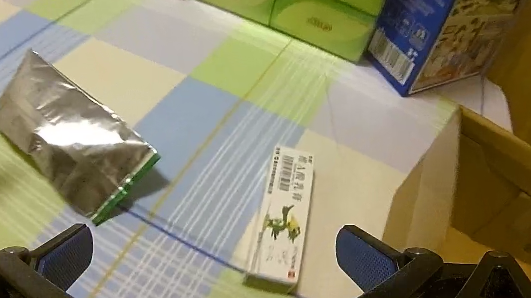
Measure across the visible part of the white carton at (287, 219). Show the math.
Physical size ≈ 4.0 cm
Edges: (257, 214), (308, 223)
Size in pixels = sqrt((308 - 257)^2 + (223 - 214)^2) = 52 px
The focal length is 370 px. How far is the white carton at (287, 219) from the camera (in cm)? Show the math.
Depth = focal length * physical size / size in pixels = 370 * 4.0 / 52 = 28.5 cm
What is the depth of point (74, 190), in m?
0.285
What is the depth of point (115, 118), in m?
0.300
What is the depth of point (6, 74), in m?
0.386
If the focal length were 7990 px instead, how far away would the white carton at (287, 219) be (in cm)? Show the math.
Depth = focal length * physical size / size in pixels = 7990 * 4.0 / 52 = 614.6 cm
